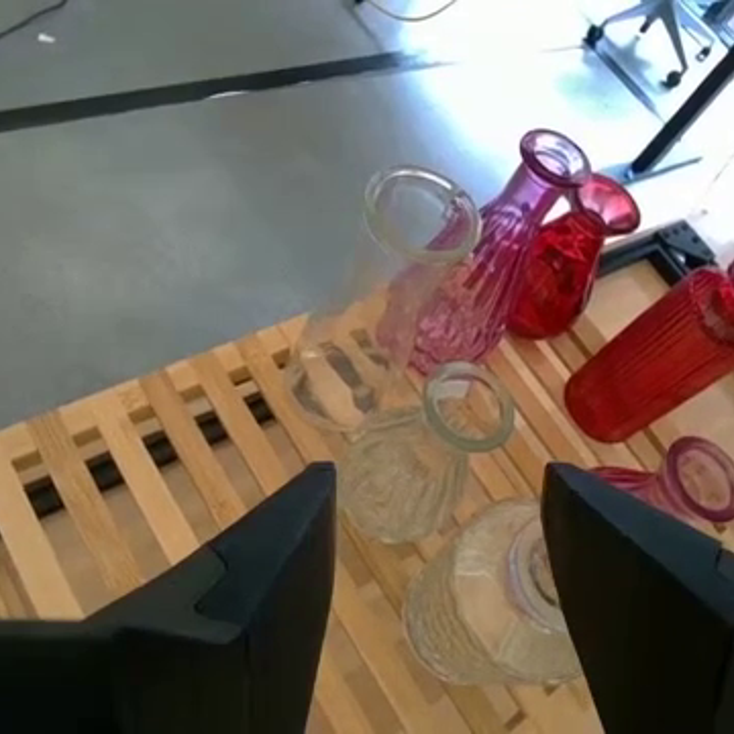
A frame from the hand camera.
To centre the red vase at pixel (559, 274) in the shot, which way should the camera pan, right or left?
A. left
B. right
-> B
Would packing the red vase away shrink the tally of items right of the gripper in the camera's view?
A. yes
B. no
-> A
